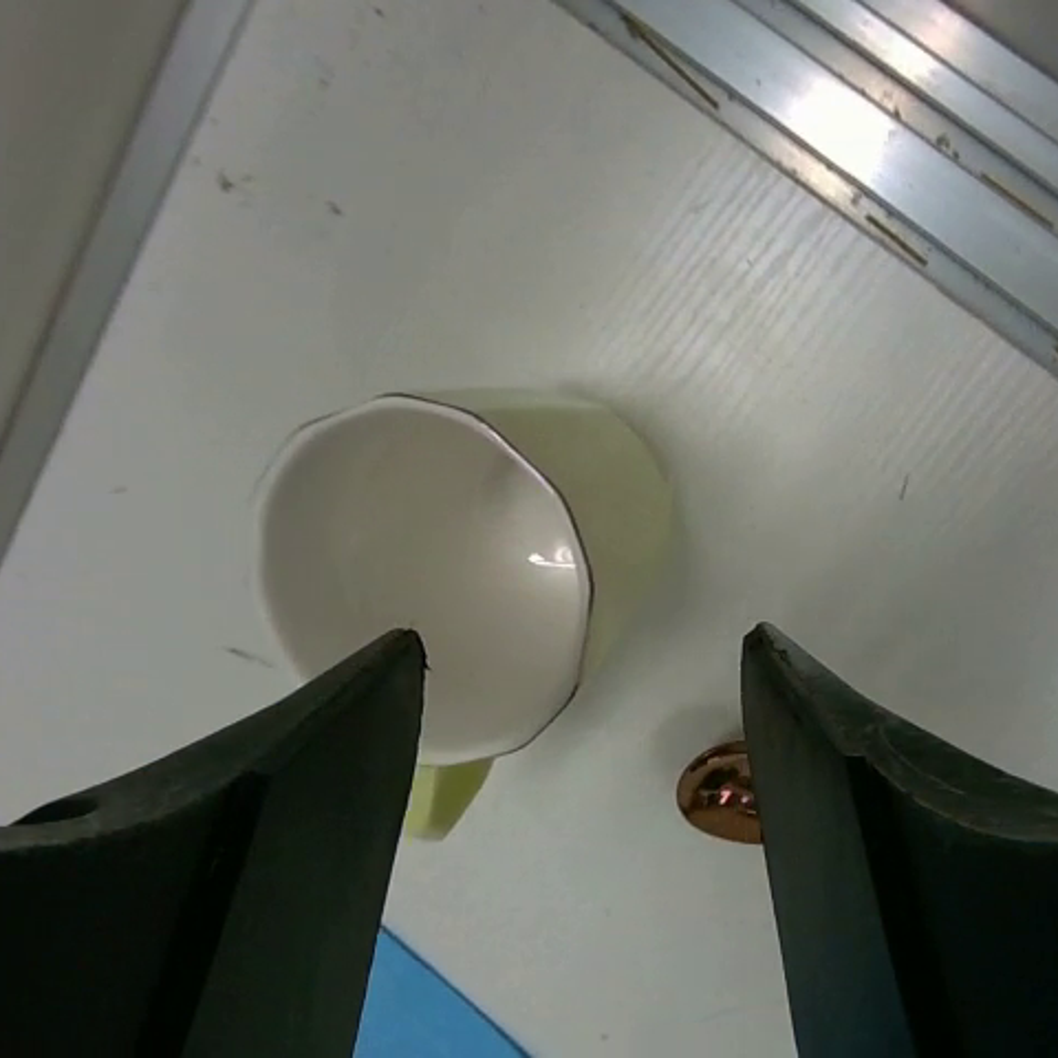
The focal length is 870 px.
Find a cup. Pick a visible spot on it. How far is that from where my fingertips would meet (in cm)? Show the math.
Where the fingertips would meet: pixel (579, 648), depth: about 14.9 cm
Cup: pixel (481, 519), depth: about 27.9 cm
Forward = object depth - fingertip depth = 27.9 - 14.9 = 13.0 cm
Right of the fingertips: about -3.6 cm
Down from the fingertips: about -2.4 cm
Total distance = sqrt(forward^2 + right^2 + down^2) = sqrt(13.0^2 + (-3.6)^2 + (-2.4)^2) = 13.7 cm
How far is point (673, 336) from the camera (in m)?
0.273
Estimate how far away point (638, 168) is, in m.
0.266
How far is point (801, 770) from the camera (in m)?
0.102
